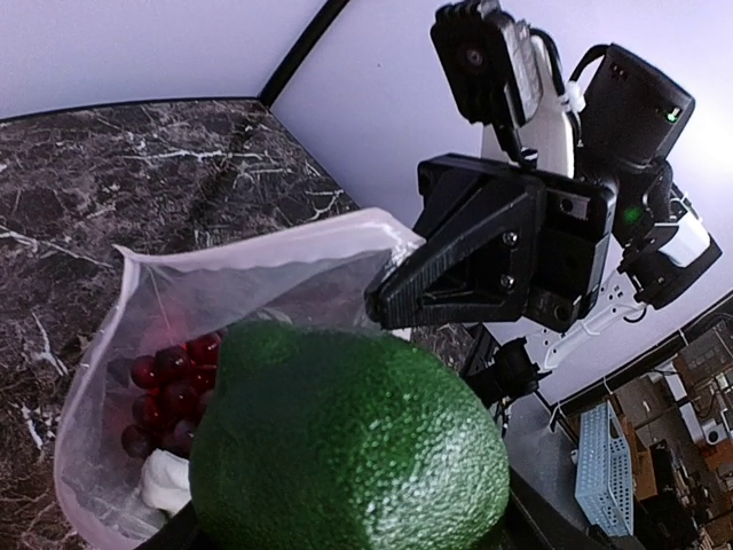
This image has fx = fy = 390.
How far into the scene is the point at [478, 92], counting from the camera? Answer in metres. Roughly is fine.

0.15 metres

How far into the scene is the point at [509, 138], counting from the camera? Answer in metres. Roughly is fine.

0.16 metres

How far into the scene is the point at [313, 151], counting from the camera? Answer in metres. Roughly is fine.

0.88 metres

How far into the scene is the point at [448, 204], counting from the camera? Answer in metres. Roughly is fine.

0.16 metres

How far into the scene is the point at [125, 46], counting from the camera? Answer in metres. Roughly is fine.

0.45 metres

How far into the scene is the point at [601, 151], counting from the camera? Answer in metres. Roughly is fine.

0.19 metres

